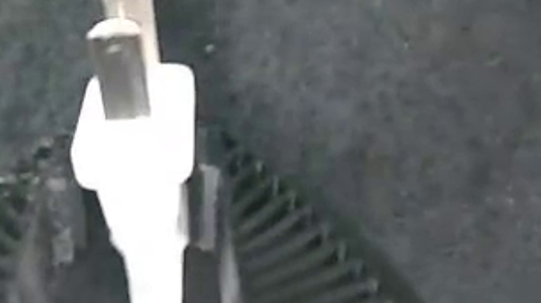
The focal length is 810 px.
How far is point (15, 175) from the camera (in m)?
0.112
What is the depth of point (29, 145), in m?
0.115
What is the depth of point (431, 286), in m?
0.129
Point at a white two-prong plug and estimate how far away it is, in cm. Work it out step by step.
Location: (133, 150)
Opposite edges: (71, 156), (193, 161)
Span in pixels = √((193 - 71)² + (161 - 156)²) = 122 px
Real span ≈ 1.6 cm
Distance = focal length × real span / span in pixels = 810 × 1.6 / 122 = 10.6 cm
